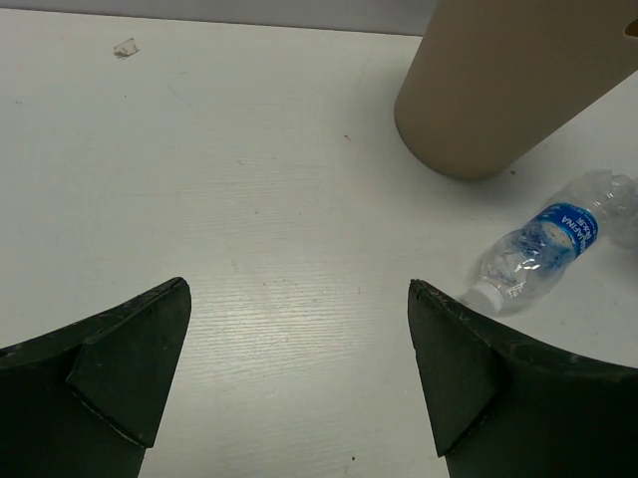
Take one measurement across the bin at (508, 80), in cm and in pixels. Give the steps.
Real span: about 19.3 cm
Edges: (400, 90), (610, 90)
Apparent span = 610 - 400 = 210 px
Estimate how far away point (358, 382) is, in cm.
34.1
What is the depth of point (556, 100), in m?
0.312
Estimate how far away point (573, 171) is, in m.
0.485
